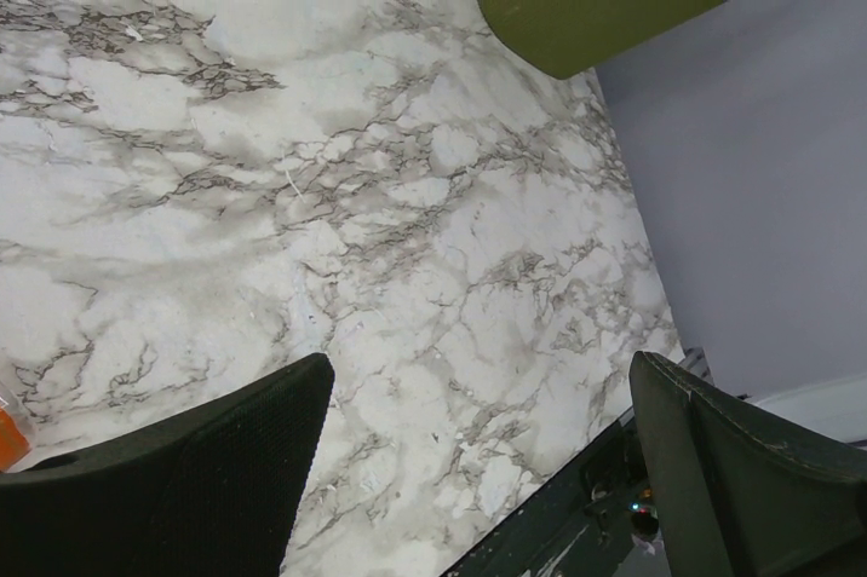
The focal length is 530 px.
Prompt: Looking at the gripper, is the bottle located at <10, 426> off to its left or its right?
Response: left

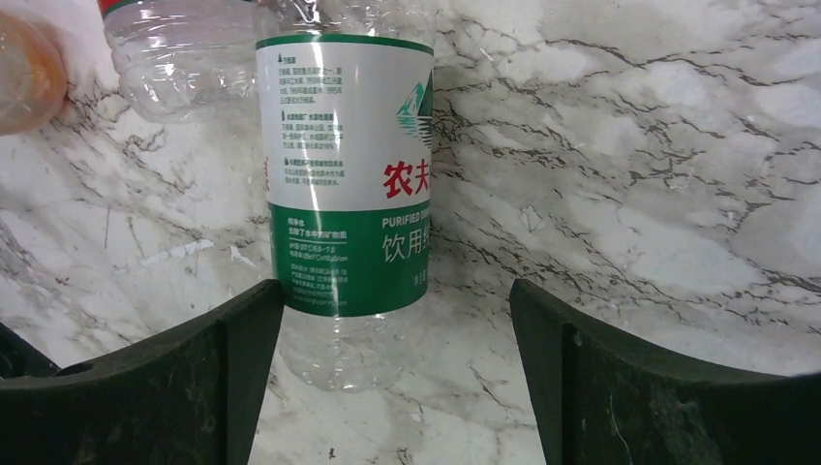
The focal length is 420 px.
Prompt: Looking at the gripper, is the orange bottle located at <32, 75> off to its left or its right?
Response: left

